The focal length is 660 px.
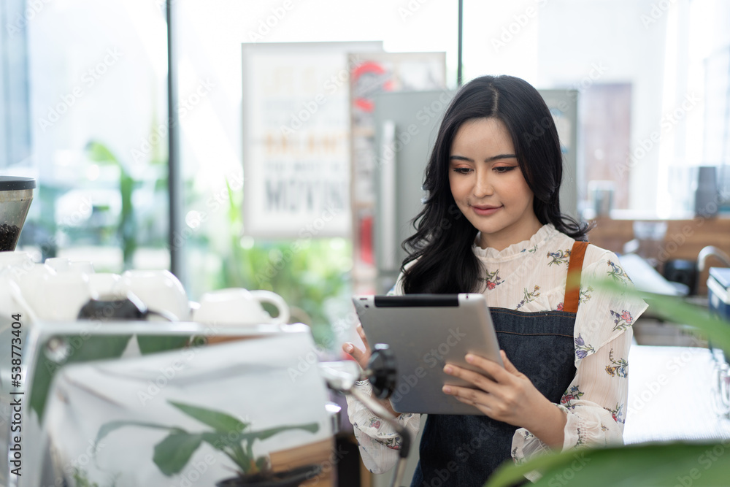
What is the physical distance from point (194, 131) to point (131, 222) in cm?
66

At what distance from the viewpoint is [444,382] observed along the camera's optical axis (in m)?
1.00

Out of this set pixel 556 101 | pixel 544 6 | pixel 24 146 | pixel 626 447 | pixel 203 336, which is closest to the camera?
pixel 626 447

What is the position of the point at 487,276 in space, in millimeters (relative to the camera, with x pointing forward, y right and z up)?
(1312, 243, -65)

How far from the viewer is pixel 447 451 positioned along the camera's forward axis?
1.23 m

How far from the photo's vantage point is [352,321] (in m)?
3.56

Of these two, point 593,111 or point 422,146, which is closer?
point 422,146

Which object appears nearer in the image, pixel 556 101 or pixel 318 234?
pixel 556 101

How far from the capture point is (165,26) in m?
3.82

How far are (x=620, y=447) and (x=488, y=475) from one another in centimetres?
92

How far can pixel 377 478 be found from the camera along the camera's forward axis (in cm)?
250

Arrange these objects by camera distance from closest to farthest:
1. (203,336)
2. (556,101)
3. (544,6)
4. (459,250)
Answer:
(203,336) → (459,250) → (556,101) → (544,6)

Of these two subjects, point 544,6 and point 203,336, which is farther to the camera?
point 544,6

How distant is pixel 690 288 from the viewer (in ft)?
11.6

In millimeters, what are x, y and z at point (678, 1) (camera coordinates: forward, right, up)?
(4363, 2074, 1599)

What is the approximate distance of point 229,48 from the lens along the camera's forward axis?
385cm

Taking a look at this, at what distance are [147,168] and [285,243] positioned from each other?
3.08ft

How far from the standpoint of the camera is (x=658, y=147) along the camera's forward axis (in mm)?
4457

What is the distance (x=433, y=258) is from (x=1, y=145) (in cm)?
311

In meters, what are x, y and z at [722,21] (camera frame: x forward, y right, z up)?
(3.93, 2.13, 1.32)

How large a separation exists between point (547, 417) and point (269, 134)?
2.97 m

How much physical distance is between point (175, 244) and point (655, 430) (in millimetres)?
3206

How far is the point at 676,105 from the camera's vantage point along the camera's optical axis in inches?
171
